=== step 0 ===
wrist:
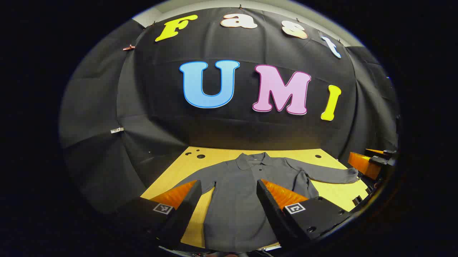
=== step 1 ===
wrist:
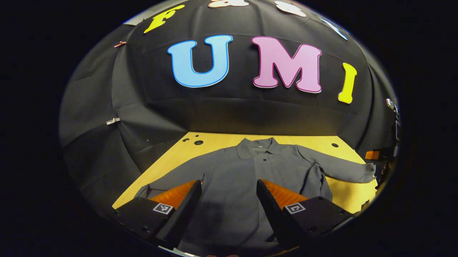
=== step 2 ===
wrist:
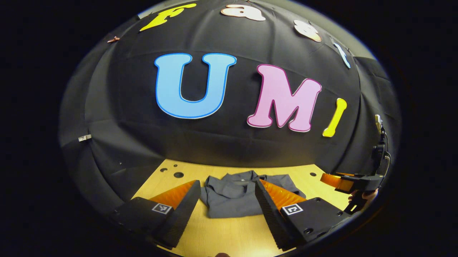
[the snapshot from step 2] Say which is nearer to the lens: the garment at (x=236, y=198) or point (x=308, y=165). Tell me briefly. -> The closer one is the garment at (x=236, y=198).
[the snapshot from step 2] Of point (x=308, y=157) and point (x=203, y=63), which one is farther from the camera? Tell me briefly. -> Point (x=308, y=157), by depth.
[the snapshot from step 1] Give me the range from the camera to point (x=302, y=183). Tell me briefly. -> The depth is 270 mm.
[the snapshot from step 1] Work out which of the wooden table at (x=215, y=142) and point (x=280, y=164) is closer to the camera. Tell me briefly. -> That's point (x=280, y=164).
